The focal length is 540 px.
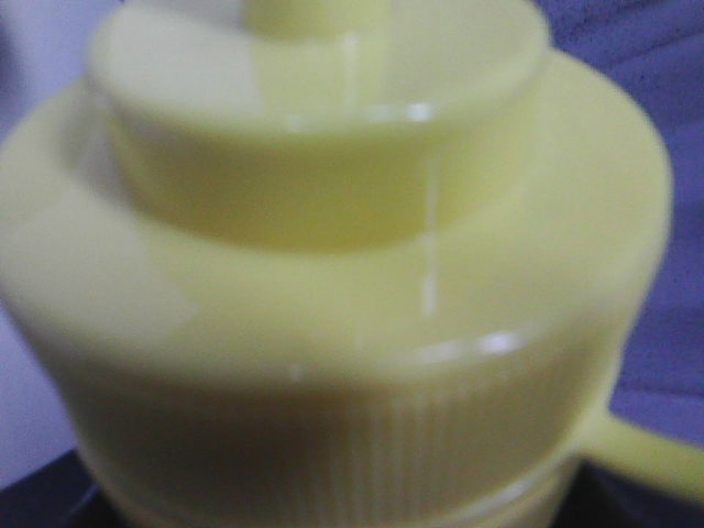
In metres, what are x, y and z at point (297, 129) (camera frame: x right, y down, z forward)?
(-0.009, -0.022, 0.096)

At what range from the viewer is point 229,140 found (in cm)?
9.5

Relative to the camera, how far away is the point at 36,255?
85 mm

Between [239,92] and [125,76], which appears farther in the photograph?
[125,76]

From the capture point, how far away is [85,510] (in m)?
0.061

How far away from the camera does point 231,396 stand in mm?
89

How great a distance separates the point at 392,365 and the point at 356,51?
0.119 metres

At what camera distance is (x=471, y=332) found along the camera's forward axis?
0.091 metres

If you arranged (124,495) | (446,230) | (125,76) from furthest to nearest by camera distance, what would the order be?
(125,76) > (446,230) > (124,495)

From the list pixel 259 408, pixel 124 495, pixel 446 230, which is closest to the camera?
pixel 124 495

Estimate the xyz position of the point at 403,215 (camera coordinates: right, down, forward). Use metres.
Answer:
(0.010, -0.007, 0.104)

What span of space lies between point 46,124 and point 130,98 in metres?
0.050

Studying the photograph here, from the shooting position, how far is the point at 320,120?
10.0cm

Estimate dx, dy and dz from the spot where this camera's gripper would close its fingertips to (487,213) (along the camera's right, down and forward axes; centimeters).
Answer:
(2.8, -4.0, 0.4)

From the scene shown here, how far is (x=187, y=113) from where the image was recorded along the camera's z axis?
0.106 m

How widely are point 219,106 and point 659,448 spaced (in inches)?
3.95

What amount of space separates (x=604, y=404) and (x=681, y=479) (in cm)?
17.4

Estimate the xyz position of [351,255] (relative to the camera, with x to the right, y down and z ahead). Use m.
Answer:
(0.000, 0.001, 0.094)

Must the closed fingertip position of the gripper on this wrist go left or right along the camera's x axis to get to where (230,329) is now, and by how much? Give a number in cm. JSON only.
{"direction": "left", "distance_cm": 1.8}

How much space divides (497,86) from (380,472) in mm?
153

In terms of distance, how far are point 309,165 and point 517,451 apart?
0.056 m

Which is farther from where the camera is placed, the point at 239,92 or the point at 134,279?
the point at 239,92

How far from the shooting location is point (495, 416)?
0.085 metres

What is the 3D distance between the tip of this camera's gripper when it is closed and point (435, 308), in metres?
0.037

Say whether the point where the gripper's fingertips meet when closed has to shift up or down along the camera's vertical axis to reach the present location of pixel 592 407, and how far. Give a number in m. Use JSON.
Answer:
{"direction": "down", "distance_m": 0.032}

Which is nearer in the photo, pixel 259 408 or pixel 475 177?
pixel 259 408

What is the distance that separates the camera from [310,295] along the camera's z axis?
0.252 ft
